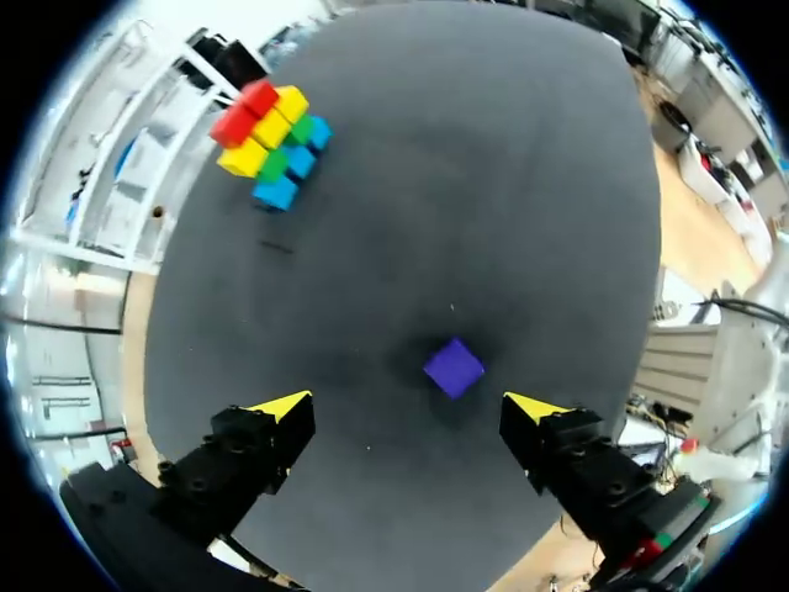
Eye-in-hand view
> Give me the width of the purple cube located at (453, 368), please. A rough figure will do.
3 centimetres
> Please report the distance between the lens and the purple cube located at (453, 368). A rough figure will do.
16 centimetres
